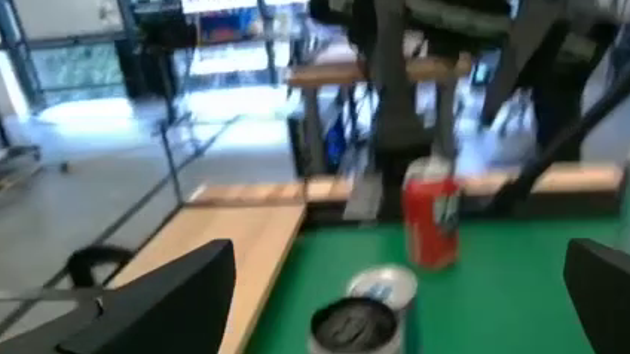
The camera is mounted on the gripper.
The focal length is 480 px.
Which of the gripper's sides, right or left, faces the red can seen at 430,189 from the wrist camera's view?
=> Right.
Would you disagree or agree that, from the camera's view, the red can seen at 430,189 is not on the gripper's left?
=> Agree.
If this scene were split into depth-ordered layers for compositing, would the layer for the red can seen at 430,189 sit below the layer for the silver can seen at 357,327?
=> Yes.
